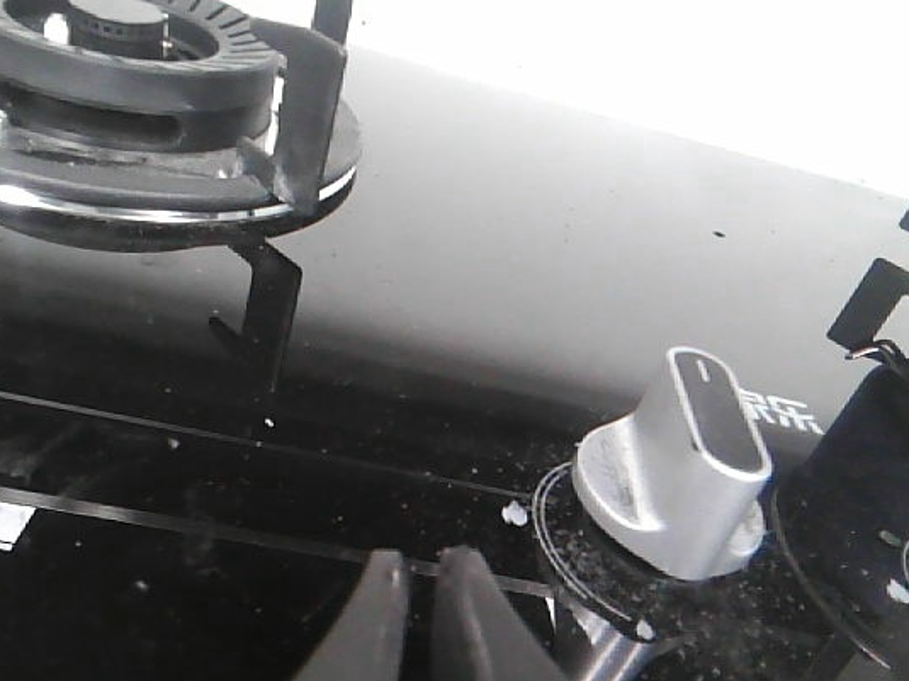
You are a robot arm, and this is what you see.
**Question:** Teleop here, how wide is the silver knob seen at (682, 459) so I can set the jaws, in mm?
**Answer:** About 38mm

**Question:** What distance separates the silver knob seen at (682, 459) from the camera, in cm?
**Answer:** About 16.4cm

